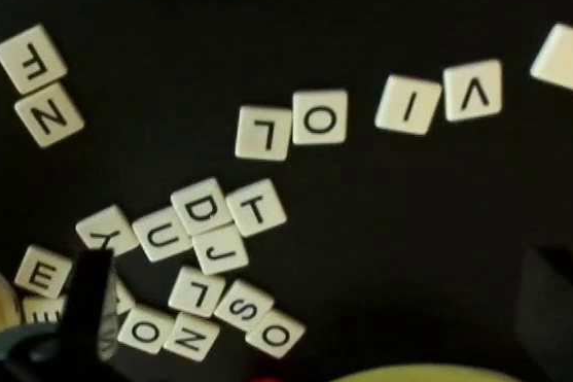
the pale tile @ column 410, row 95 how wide Just about 0.8 inches.
